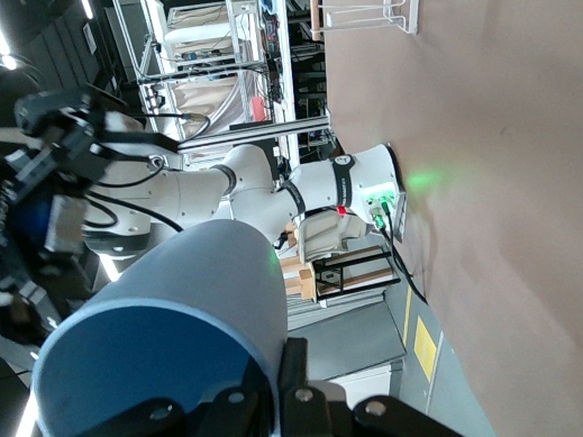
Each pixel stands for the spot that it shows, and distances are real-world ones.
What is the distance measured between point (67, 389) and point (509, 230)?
61.2 centimetres

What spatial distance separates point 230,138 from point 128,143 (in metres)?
1.37

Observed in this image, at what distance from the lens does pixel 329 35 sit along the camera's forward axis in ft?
4.92

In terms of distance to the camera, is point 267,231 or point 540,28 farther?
point 267,231

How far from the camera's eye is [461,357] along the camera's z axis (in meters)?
0.89

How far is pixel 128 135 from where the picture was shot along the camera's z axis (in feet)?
1.13

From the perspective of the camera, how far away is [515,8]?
0.51 metres

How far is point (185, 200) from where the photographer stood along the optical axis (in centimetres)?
68.3

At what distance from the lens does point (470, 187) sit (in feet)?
2.33

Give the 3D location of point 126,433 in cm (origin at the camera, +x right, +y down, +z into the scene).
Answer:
(-3.8, 5.0, 10.4)

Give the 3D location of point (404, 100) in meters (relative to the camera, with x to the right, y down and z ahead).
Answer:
(0.246, -0.255, 0.922)

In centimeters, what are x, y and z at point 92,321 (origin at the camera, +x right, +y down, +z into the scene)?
(-7.3, 3.8, 16.3)

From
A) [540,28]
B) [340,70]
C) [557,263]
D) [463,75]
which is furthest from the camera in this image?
[340,70]

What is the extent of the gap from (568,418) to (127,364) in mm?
613

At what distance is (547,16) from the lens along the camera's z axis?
457 mm

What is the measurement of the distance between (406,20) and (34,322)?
790mm

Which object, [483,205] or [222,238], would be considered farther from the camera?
[483,205]

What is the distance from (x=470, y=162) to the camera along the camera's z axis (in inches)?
27.31

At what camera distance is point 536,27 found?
18.85 inches

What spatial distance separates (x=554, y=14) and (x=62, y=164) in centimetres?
50.2

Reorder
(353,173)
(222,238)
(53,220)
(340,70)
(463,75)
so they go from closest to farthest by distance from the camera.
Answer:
(222,238)
(53,220)
(463,75)
(353,173)
(340,70)

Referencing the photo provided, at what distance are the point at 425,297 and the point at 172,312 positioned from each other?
3.040 feet

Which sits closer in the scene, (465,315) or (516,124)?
(516,124)
